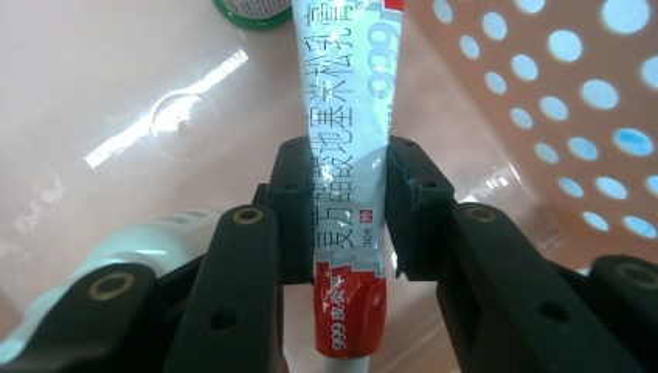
From where the camera sits, does the surface at 626,70 lie nearer than the surface at 45,237? Answer yes or no.
=> Yes.
Could you estimate how far the surface at 278,237 is from the camera in m?
=> Approx. 0.074 m.
Give the depth of the surface at 425,61 relative to the camera. Report lengths in m.
=> Approx. 0.133 m.
